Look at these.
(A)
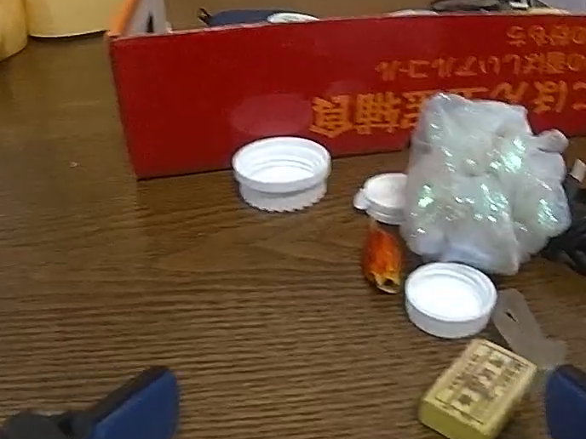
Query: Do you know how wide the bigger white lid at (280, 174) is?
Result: 4.1cm
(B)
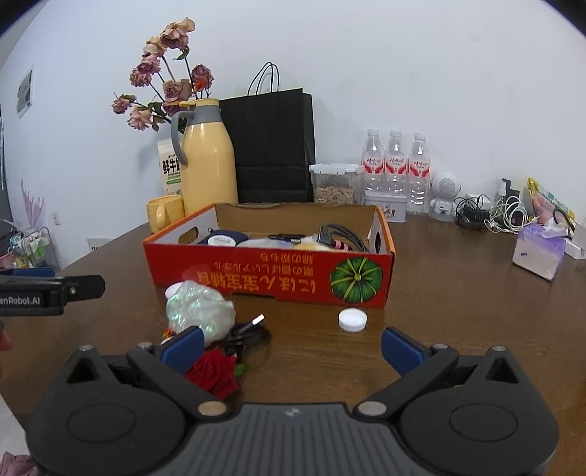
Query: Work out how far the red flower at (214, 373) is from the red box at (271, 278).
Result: 14.7cm
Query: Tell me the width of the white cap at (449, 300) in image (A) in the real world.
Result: 3.0cm
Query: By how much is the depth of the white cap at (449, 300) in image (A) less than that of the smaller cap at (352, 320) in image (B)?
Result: 7.1cm
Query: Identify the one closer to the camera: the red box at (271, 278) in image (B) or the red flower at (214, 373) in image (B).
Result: the red flower
